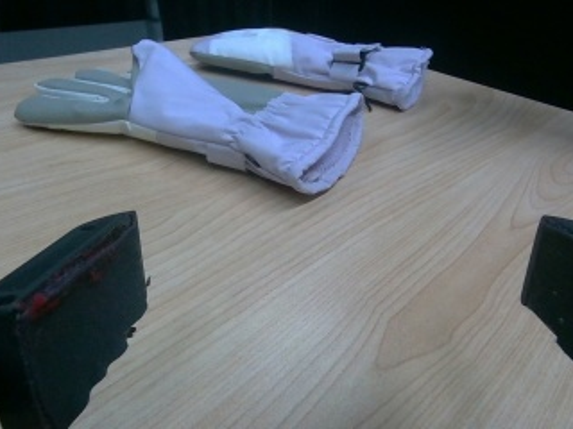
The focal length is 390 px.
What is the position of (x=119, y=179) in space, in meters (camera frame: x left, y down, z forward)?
(0.102, -0.021, 0.239)

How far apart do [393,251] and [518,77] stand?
383 millimetres

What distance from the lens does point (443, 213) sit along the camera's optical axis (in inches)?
8.79

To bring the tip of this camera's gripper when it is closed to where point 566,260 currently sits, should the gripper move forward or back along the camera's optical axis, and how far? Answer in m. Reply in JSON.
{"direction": "back", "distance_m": 0.038}

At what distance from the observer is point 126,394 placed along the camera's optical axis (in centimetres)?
13.1

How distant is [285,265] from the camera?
0.603 ft

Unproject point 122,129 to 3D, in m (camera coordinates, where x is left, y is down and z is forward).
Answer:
(0.110, -0.057, 0.265)

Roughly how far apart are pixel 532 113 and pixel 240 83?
0.285 metres

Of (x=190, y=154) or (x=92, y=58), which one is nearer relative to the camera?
(x=190, y=154)

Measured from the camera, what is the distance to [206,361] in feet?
0.465

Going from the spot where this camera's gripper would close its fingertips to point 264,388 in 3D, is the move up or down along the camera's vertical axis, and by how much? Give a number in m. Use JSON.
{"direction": "down", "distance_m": 0.053}

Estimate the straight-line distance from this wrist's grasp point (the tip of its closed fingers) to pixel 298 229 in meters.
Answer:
0.094

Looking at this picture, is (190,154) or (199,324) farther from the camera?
(190,154)

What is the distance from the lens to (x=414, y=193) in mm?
240

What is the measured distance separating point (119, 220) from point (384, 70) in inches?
12.56

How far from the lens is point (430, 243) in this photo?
20.1cm

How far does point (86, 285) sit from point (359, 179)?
203 millimetres

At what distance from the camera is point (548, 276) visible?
0.080 meters

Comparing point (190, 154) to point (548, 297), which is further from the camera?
point (190, 154)

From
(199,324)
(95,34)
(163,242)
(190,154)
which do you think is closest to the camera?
(199,324)

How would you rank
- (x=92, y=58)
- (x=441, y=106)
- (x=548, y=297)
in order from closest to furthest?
1. (x=548, y=297)
2. (x=441, y=106)
3. (x=92, y=58)

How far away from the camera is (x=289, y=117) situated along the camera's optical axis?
0.836 ft

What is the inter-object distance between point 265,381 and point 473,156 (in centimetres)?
23.2

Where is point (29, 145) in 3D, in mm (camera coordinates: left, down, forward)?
(175, -47, 268)

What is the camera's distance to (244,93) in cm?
36.6

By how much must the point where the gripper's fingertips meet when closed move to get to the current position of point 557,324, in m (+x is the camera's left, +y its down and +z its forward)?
(-0.043, 0.015, -0.035)

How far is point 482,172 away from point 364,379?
0.620ft
